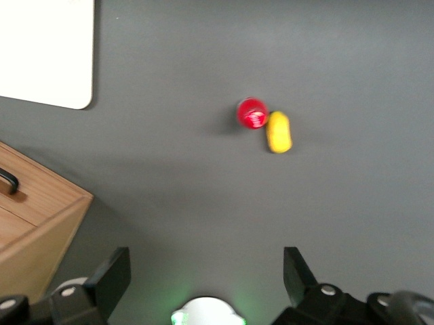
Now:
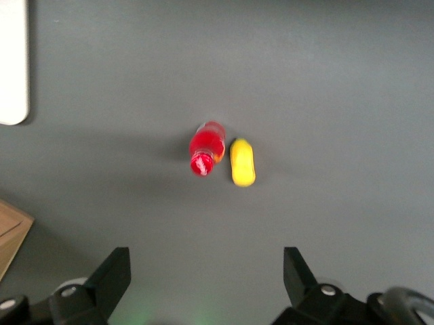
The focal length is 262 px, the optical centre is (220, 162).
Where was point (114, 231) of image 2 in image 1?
[164, 202]
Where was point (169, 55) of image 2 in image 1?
[212, 41]
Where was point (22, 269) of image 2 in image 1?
[82, 241]
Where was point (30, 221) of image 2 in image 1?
[89, 197]
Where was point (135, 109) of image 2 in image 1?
[184, 90]
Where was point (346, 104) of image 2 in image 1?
[369, 75]
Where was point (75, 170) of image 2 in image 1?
[131, 147]
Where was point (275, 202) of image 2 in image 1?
[308, 169]
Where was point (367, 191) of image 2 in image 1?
[393, 154]
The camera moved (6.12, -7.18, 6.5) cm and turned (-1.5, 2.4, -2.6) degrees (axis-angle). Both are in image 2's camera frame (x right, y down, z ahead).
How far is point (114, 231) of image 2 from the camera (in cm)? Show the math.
In image 1: (164, 202)
Lens distortion: small
With the camera's turn undone = (164, 202) rotated by (1.5, -2.4, 2.6) degrees = (151, 193)
Shift in y = 193 - 231 = -38 px
Pixels from centre = 193 - 162 = 31 px
Depth = (focal length * move down - pixels from centre * move ahead) / shift = (262 * (-7.18) - 31 * 6.5) / (-38) = (-1881.16 - 201.5) / (-38) = -2082.66 / (-38) = 54.8 cm
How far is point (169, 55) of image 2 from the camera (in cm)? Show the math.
In image 1: (212, 41)
Lens distortion: small
With the camera's turn undone = (212, 41) rotated by (1.5, -2.4, 2.6) degrees = (207, 32)
Shift in x = 207 - 169 = 38 px
Pixels from centre = 207 - 220 = -13 px
Depth = (focal length * move right - pixels from centre * move ahead) / shift = (262 * 6.12 - (-13) * 6.5) / 38 = (1603.44 - (-84.5)) / 38 = 1687.94 / 38 = 44.4 cm
